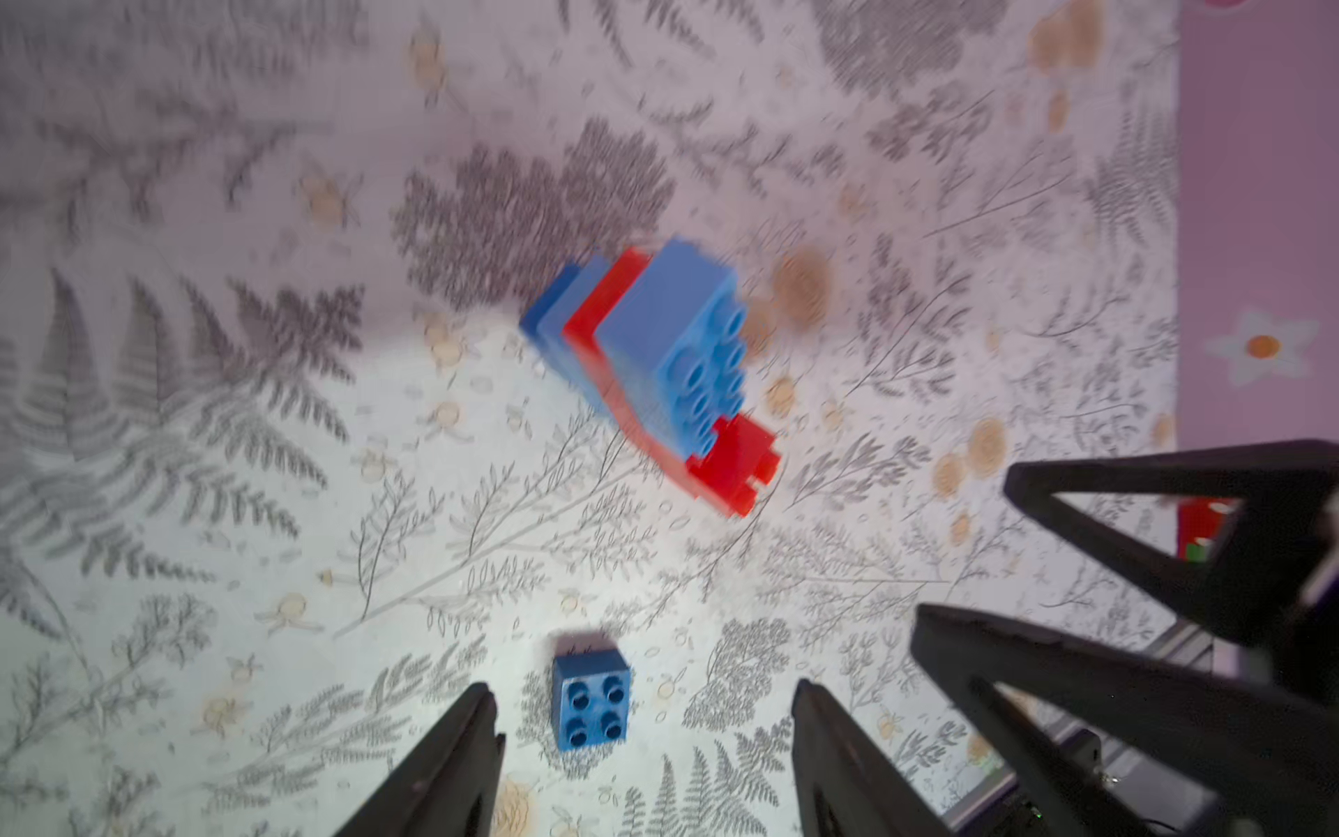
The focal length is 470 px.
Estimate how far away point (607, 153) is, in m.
0.198
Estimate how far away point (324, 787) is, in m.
0.184
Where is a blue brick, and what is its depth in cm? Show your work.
Position in the image: (593, 678)
Edge pixels: (552, 704), (630, 695)
Size in pixels = √((630 - 552)² + (704 - 695)²) = 79 px
Actual size ≈ 3.4 cm
Depth = focal length · actual size / size in pixels = 470 · 3.4 / 79 = 20.2 cm
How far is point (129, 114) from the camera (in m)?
0.143
